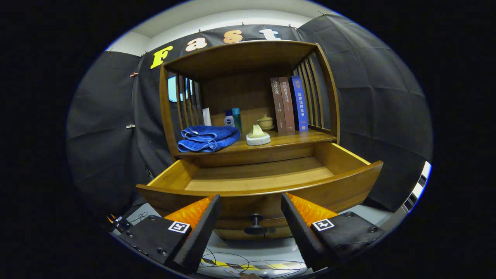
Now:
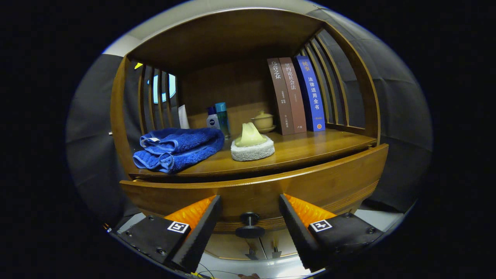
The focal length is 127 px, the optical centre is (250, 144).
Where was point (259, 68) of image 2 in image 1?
[264, 82]
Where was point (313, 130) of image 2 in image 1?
[299, 129]
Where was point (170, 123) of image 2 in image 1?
[197, 121]
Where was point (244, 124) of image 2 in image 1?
[254, 125]
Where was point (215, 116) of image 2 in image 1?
[231, 117]
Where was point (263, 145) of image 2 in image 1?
[264, 137]
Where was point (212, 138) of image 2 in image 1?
[233, 132]
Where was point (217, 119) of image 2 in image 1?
[232, 119]
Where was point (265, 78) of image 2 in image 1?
[268, 90]
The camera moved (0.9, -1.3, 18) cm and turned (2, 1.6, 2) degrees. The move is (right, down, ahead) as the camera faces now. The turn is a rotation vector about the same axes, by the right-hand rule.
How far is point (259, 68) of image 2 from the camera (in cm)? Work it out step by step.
In image 1: (264, 82)
Lens distortion: too large to triangulate
Estimated depth: about 43.5 cm
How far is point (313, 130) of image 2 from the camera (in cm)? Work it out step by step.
In image 1: (299, 129)
Lens distortion: too large to triangulate
Estimated depth: about 32.1 cm
